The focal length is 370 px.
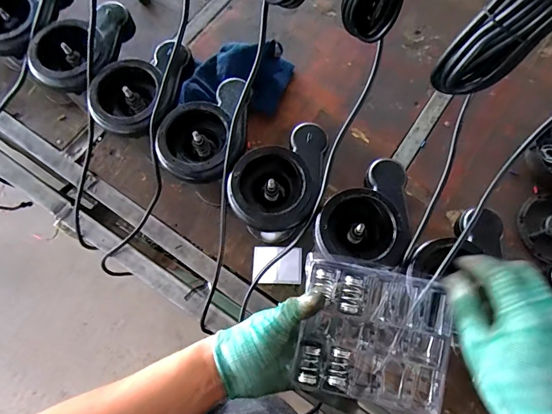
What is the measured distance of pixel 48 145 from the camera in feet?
2.47

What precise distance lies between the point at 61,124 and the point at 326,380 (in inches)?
27.51

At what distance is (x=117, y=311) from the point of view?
138.6 cm

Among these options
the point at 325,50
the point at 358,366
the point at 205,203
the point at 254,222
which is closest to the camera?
the point at 358,366

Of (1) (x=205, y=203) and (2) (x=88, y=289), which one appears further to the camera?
(2) (x=88, y=289)

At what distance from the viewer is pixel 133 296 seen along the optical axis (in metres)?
1.39

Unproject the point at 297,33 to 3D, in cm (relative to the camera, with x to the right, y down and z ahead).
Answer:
(4.8, -38.4, 82.0)

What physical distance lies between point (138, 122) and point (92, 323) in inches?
43.01

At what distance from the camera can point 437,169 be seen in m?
0.69

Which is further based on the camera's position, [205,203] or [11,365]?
[11,365]

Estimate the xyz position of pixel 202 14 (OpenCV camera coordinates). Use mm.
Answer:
(-162, -426, 829)

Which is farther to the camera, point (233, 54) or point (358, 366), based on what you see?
point (233, 54)

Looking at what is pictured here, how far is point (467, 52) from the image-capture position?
0.34m

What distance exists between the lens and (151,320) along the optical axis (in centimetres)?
143.6

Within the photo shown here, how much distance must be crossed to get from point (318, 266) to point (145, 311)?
1.19 m

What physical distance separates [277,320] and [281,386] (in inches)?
3.55

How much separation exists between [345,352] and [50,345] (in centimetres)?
132.6

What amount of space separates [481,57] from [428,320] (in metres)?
0.27

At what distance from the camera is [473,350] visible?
0.30 metres

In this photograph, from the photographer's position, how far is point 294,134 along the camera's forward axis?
1.729ft

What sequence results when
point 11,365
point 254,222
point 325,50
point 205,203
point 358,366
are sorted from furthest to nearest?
point 11,365
point 325,50
point 205,203
point 254,222
point 358,366

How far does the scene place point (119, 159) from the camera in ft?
2.39

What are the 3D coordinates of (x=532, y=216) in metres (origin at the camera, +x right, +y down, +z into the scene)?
(0.470, 0.018, 0.657)
